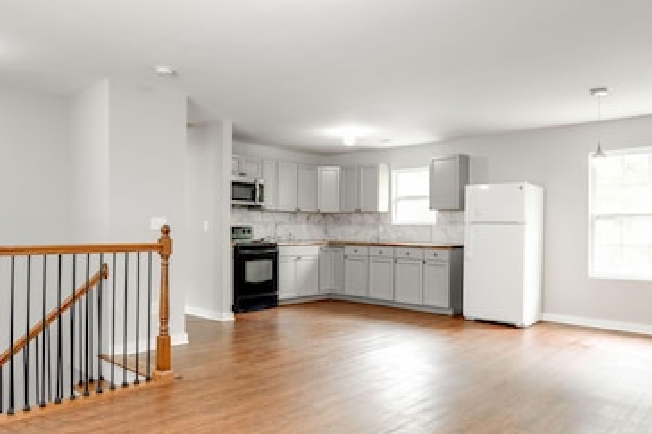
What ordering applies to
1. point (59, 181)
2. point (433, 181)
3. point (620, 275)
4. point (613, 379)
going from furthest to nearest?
point (433, 181), point (620, 275), point (59, 181), point (613, 379)

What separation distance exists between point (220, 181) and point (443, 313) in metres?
3.52

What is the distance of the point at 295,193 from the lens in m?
8.34

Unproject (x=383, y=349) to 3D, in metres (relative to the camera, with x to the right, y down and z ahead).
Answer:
(0.54, 1.30, 5.11)

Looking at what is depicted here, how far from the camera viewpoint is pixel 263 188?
7.73m

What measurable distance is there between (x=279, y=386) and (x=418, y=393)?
1.01 m

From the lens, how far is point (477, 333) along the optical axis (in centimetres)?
599

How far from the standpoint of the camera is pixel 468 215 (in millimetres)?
6730

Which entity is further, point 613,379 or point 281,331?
point 281,331

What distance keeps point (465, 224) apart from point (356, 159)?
2.53m

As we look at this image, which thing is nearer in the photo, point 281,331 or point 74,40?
point 74,40

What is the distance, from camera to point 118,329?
187 inches

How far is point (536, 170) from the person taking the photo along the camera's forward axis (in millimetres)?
6858

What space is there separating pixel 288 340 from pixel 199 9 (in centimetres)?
340

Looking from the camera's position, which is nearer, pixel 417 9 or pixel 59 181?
pixel 417 9

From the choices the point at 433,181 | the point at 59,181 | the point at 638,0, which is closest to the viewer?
the point at 638,0

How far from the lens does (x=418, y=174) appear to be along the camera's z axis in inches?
326

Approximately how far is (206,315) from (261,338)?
1.45 metres

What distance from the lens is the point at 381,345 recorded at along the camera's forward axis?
207 inches

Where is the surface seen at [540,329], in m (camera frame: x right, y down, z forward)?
(2.47, 1.32, 6.23)

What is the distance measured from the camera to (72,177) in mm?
5292

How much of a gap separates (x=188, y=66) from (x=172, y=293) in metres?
2.23

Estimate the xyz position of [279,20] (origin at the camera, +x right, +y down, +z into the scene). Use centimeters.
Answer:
(-31, -126, 336)
